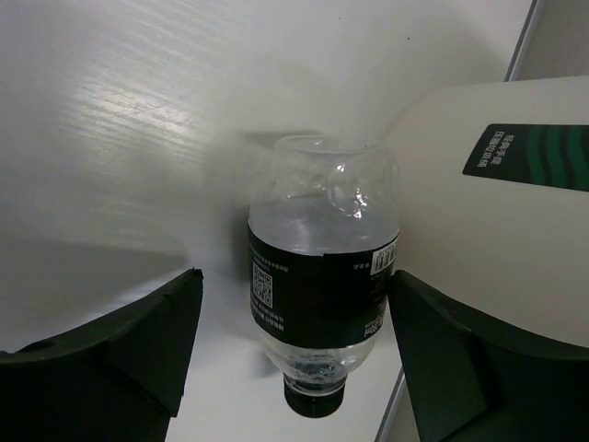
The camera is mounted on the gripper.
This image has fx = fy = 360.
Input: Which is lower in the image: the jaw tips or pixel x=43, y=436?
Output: Pixel x=43, y=436 is lower in the image.
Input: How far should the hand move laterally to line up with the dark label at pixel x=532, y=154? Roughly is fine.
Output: Something like 4 in right.
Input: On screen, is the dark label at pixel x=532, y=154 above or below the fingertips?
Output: The dark label at pixel x=532, y=154 appears above the fingertips in the shot.
